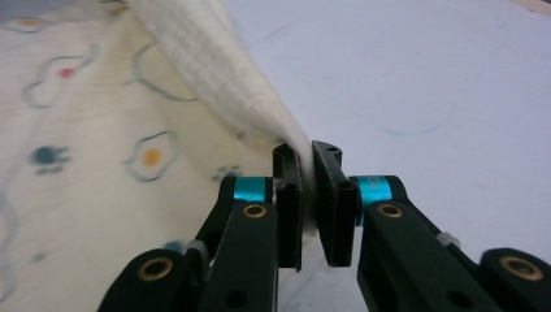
The depth of the cloth at (221, 83) is 15.2 cm.
Between point (307, 117) and point (511, 52), the one that lies farther from the camera is point (511, 52).
The image puts point (468, 29) at a depth of 22.7 cm.
